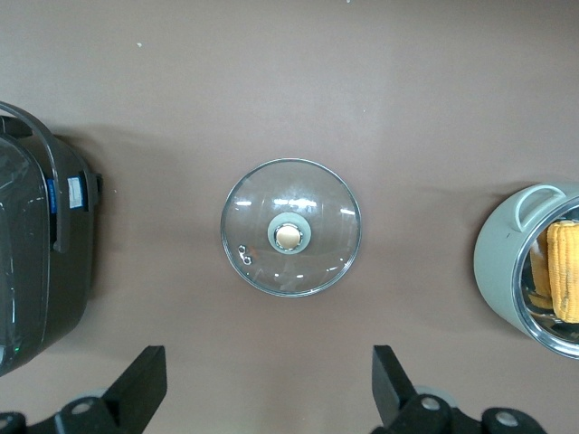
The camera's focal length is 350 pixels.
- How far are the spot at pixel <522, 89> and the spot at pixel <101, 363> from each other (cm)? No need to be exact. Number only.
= 87
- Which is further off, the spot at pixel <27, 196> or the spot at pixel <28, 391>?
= spot at pixel <28, 391>
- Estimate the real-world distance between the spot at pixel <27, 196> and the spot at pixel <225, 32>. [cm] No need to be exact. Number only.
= 37
